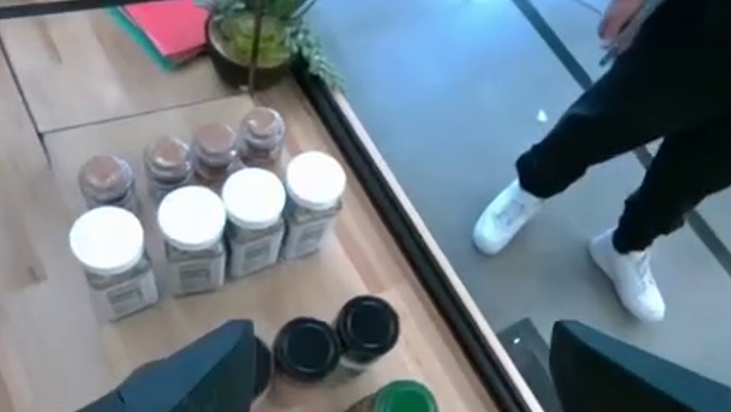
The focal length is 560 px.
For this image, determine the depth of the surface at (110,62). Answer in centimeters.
61.3 centimetres
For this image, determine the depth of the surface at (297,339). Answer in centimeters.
36.0 centimetres
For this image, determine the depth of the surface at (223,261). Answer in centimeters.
42.6 centimetres
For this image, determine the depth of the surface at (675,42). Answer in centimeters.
98.0 centimetres
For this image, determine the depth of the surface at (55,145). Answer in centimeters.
49.7 centimetres
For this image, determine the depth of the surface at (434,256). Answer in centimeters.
57.6 centimetres
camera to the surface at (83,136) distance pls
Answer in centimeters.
50.9 centimetres
